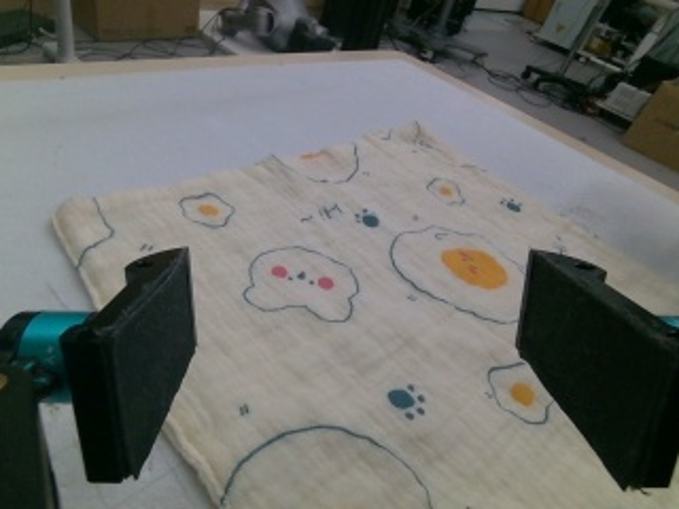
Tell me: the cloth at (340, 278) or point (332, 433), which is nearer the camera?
point (332, 433)
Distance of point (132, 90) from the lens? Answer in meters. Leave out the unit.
0.326
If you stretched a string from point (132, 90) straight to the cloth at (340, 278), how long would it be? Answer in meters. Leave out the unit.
0.223
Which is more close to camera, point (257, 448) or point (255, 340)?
point (257, 448)
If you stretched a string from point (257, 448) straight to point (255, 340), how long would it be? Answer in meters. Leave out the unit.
0.045
